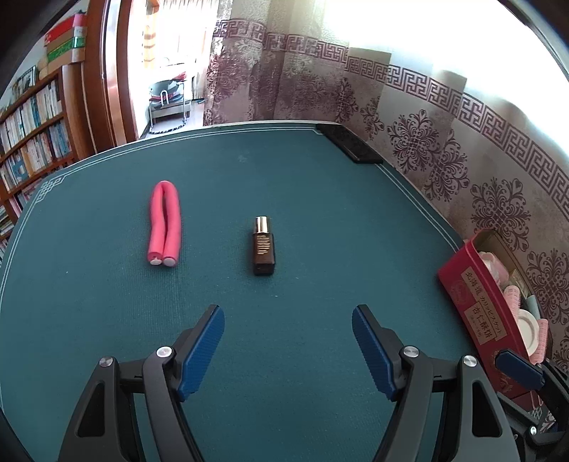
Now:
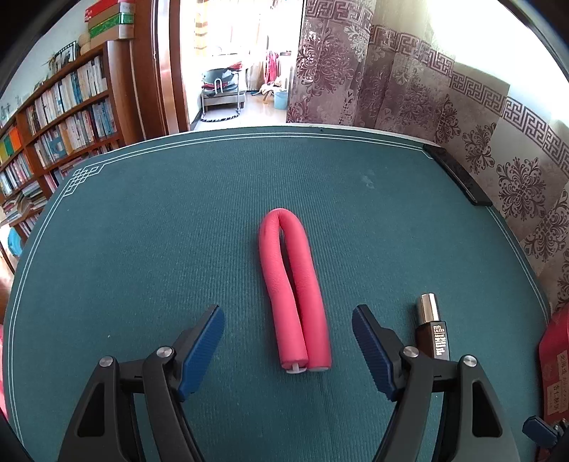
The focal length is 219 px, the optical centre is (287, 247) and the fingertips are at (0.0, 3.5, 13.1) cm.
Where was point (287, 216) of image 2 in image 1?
[166, 185]
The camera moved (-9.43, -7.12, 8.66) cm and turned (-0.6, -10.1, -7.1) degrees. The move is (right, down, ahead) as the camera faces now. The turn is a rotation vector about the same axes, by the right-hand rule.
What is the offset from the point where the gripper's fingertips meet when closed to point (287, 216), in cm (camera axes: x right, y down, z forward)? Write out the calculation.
In image 1: (166, 185)
Lens distortion: too large to triangulate
Depth ≈ 16.5 cm
Right of the camera = (x − centre x) × depth / focal length = (287 − 287) × 16.5 / 219 = 0.0 cm
Down from the camera = (y − centre y) × depth / focal length = (216 − 247) × 16.5 / 219 = -2.3 cm
Offset = (right, down, depth) − fingertips = (0.0, -2.3, 16.5) − (0.0, 3.5, 13.1) = (0.0, -5.8, 3.4) cm
Between the fingers? no
